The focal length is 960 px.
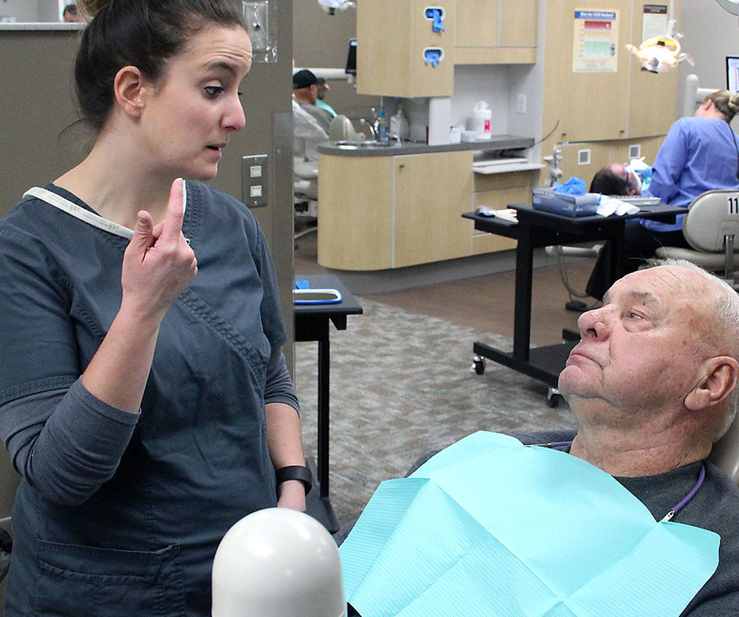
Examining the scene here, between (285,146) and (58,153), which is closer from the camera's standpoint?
(58,153)

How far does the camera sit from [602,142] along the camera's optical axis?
23.5 ft

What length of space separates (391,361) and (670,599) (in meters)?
3.53

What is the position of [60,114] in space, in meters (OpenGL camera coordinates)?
(-0.66, 0.41, -2.07)

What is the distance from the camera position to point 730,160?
17.1ft

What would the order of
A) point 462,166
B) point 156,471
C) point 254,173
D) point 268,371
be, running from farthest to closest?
point 462,166 → point 254,173 → point 268,371 → point 156,471

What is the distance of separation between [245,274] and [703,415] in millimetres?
716

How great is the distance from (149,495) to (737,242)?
163 inches

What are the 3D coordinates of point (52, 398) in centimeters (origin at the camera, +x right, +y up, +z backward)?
(-38, -11, -117)

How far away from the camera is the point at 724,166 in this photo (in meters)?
5.19

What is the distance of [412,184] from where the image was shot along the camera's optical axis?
6097 millimetres

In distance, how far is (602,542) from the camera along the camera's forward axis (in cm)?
131

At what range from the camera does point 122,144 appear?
1297 millimetres

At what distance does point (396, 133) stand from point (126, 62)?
5184 mm

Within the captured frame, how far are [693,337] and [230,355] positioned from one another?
67 cm

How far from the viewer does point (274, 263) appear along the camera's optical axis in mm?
2654

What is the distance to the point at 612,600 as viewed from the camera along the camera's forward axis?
1.24m

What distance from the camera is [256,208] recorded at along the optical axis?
2.54m

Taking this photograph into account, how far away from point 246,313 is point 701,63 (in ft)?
24.1

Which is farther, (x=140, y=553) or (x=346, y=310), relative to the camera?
(x=346, y=310)

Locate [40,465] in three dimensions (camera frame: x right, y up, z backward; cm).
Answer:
(-39, -18, -114)

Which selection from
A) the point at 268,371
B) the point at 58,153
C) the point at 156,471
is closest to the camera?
the point at 156,471

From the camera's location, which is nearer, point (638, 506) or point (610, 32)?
point (638, 506)
